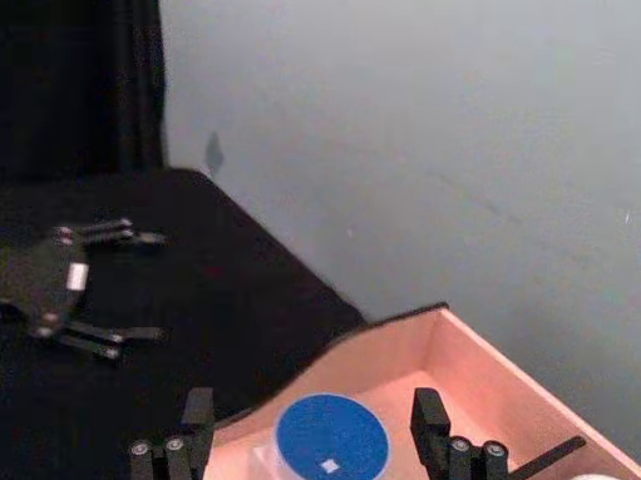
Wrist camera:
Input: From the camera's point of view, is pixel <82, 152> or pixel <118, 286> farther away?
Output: Between pixel <118, 286> and pixel <82, 152>, the one lying at greater depth is pixel <82, 152>.
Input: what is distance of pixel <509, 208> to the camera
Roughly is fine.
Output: The z-distance from the camera to pixel <509, 208> is 365 mm.
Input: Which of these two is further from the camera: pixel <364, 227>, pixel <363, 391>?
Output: Given pixel <364, 227> and pixel <363, 391>, the farther one from the lens is pixel <364, 227>.
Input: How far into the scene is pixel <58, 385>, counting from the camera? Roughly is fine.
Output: Pixel <58, 385> lies at roughly 400 mm from the camera.
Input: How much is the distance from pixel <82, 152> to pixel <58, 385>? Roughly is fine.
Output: The distance of pixel <82, 152> from pixel <58, 385> is about 593 mm.
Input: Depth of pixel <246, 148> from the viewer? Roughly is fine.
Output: Along the camera's viewing axis, pixel <246, 148> is 682 mm out.
